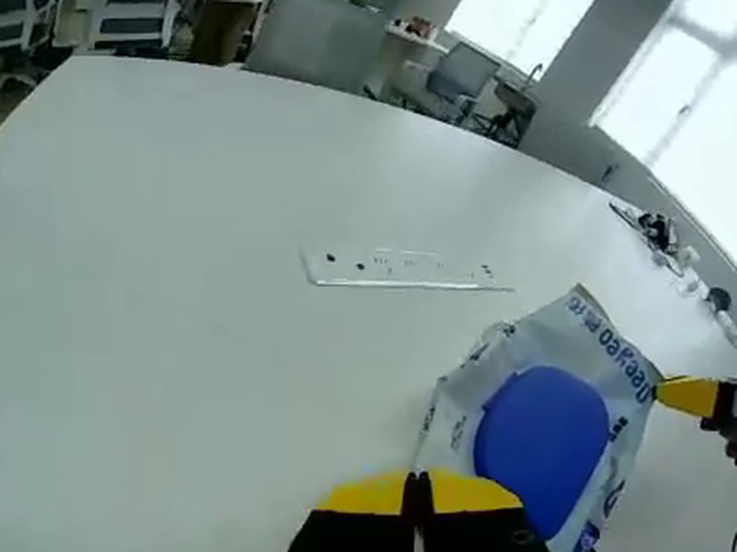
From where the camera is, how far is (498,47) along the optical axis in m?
3.209

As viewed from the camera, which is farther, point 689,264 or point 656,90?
point 656,90

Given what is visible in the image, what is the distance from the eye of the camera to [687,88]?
1.698m

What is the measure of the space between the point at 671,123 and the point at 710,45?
0.705 m

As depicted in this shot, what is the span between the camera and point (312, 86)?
2.640 ft

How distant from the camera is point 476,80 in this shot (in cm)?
264.6

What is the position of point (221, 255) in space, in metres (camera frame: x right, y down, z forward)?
(-0.140, -0.020, 0.355)

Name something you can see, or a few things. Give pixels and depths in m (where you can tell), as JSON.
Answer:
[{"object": "bag", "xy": [550, 433]}, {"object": "power strip", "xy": [400, 266], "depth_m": 0.450}]

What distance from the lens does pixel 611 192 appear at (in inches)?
88.22

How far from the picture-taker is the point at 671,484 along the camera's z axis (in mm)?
346

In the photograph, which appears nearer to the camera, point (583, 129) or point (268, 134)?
point (268, 134)

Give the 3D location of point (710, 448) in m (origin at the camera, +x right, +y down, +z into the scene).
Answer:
(0.587, 0.299, 0.436)

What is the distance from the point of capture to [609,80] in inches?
86.21

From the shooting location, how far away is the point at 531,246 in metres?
0.649

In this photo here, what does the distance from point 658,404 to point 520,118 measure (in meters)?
2.701

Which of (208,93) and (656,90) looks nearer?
(208,93)

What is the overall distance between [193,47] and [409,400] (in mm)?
2721

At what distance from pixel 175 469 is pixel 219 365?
89 millimetres
